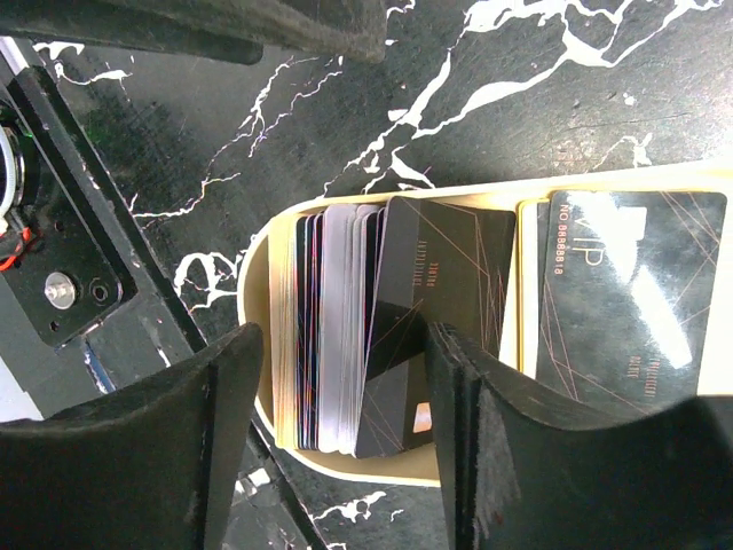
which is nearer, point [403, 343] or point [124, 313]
Point [403, 343], I think.
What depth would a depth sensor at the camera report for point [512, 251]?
Point [512, 251] sits about 6.5 inches away.
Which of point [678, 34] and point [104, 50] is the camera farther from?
Point [104, 50] is further.
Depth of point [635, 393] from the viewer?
The camera is 6.4 inches from point [635, 393].
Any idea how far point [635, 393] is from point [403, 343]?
Around 3.5 inches.
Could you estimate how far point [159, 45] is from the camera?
Roughly 4.7 inches.
